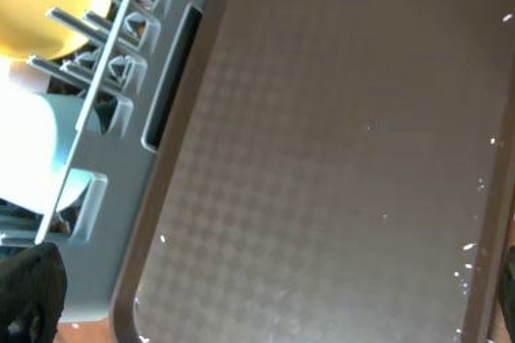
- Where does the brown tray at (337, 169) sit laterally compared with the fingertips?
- right: 4.7 cm
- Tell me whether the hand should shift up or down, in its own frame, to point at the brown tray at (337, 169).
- down
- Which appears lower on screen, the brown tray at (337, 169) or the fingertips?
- the fingertips
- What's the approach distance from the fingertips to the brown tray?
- 23.9 cm
